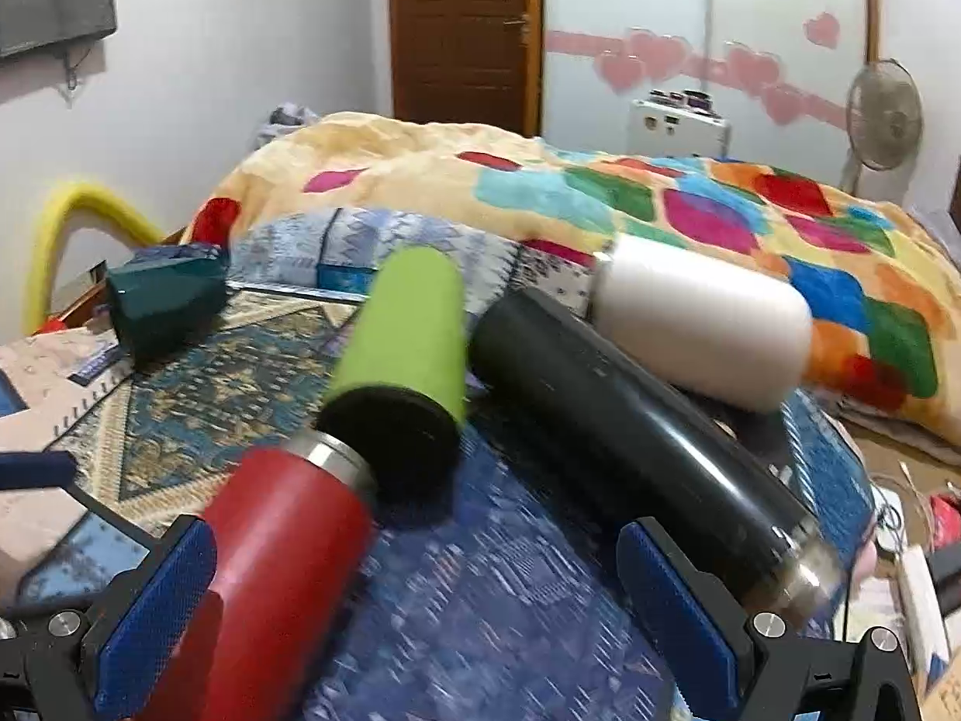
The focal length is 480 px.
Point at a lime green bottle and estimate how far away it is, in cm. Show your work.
Position in the image: (409, 350)
Endpoints: (340, 356), (464, 399)
Span in pixels = √((464 − 340)² + (399 − 356)²) = 131 px
Real span ≈ 5.6 cm
Distance from the camera = focal length × real span / span in pixels = 480 × 5.6 / 131 = 20.5 cm
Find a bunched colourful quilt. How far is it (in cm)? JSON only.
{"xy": [661, 200], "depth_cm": 61.5}
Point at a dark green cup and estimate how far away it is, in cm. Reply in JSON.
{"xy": [166, 311], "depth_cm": 29.7}
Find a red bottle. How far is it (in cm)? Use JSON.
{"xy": [266, 589], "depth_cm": 12.4}
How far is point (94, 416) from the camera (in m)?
0.269
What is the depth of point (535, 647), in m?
0.156
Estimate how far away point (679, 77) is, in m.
1.410
